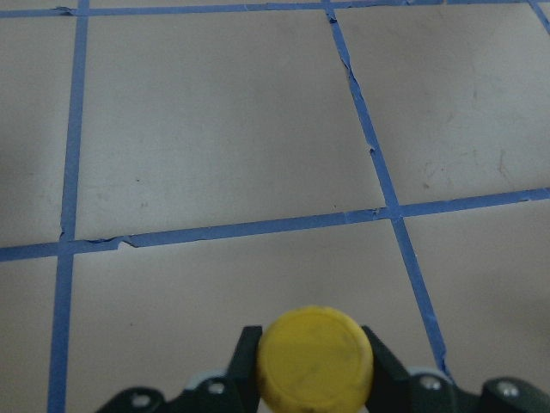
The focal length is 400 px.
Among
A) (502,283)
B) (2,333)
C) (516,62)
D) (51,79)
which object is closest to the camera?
(2,333)

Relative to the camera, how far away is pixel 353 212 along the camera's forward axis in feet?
1.01

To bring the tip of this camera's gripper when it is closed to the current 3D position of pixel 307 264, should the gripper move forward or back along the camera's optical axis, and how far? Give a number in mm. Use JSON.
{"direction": "forward", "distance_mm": 126}

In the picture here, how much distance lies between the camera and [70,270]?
0.27 meters

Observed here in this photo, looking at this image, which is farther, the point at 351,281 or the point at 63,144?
the point at 63,144

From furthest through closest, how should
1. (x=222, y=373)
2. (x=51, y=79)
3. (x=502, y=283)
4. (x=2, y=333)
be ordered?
(x=51, y=79) > (x=502, y=283) > (x=2, y=333) > (x=222, y=373)

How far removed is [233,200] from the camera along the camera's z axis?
0.998ft

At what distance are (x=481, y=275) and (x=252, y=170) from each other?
0.19 m

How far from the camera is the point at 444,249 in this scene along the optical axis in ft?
0.99

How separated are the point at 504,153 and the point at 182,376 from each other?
315 millimetres

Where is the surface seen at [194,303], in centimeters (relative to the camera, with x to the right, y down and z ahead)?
(-5.7, 6.7, 26.7)

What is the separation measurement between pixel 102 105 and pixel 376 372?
30.6cm

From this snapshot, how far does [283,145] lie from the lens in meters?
0.33

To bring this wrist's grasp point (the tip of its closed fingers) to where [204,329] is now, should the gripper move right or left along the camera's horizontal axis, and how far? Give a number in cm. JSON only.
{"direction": "left", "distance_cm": 6.0}

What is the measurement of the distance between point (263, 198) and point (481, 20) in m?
0.32

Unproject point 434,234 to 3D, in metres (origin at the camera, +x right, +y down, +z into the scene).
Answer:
(0.119, 0.023, 0.305)

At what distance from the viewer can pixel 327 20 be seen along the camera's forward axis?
0.41 meters

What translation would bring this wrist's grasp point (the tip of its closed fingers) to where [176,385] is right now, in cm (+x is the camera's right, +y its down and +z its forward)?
(-7.4, 5.1, 8.4)

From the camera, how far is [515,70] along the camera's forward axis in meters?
0.40

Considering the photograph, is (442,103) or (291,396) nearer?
(291,396)

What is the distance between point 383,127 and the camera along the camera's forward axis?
34.9 centimetres

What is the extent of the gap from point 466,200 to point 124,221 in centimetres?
26.7

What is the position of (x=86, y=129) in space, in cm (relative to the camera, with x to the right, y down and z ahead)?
(-15.7, -6.0, 32.2)

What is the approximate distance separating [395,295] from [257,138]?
16.5cm

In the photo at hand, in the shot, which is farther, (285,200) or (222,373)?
(285,200)

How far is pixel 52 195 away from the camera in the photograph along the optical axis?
0.29 metres

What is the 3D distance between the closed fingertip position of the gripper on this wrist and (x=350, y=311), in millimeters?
120
